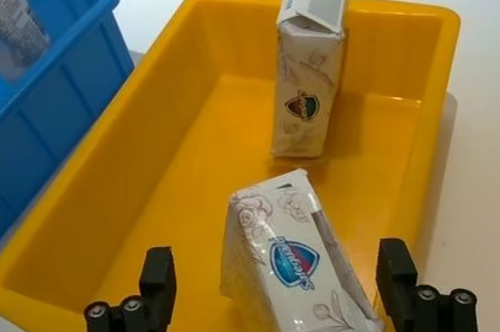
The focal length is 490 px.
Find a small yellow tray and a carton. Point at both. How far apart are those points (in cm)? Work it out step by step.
Small yellow tray: at (182, 138), depth ≈ 34.1 cm
Carton: at (310, 32), depth ≈ 23.8 cm
Gap across the image ≈ 8.9 cm
Depth gap = 34.1 − 23.8 = 10.3 cm
Distance = √(gap across the image² + depth gap²) = √(8.9² + 10.3²) = 13.6 cm
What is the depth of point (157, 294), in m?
0.161
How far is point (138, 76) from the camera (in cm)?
29.3
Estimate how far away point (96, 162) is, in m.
0.265
